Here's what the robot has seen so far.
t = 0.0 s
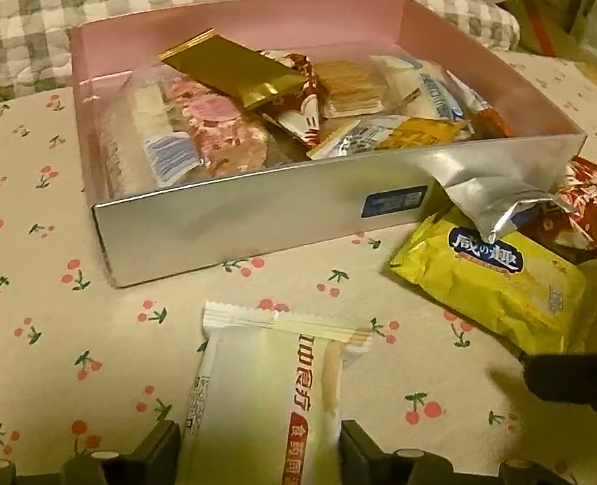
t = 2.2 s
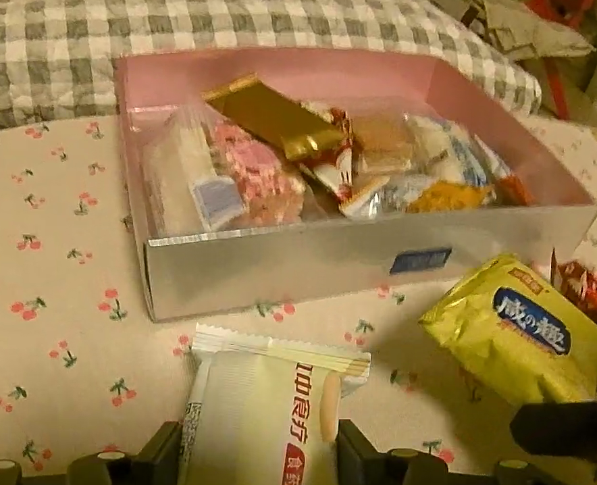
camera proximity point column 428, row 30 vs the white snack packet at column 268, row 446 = The white snack packet at column 268, row 446
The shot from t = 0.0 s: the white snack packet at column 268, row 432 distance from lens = 0.140 m
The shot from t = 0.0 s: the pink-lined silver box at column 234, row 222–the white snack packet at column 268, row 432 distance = 0.085 m
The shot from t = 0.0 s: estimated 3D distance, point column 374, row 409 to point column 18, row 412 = 0.131 m
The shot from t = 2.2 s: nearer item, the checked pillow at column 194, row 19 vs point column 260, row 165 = Point column 260, row 165
